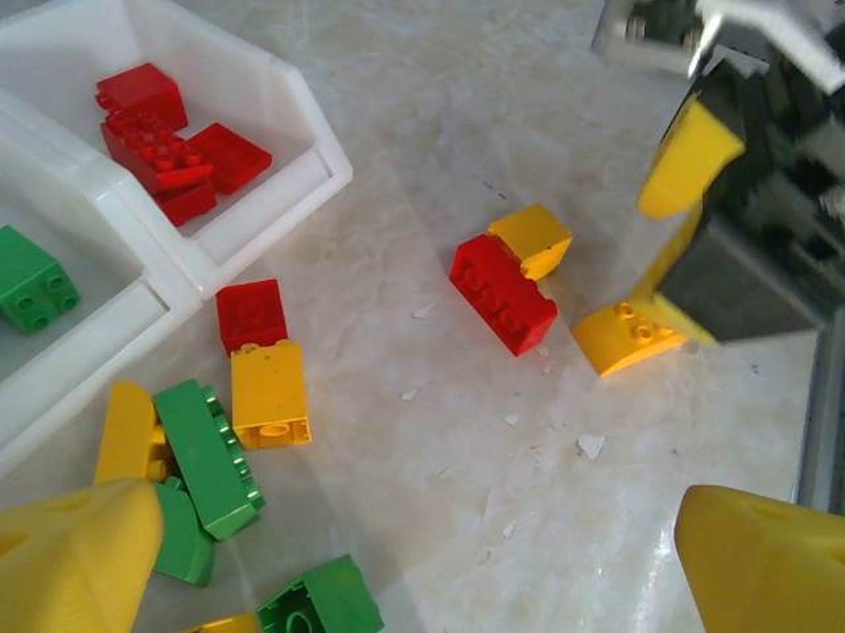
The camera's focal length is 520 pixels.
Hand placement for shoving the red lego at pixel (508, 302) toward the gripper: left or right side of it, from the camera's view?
right
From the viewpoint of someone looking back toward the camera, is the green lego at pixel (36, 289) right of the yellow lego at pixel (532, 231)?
yes
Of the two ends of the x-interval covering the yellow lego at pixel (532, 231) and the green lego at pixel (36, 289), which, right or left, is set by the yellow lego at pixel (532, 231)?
right
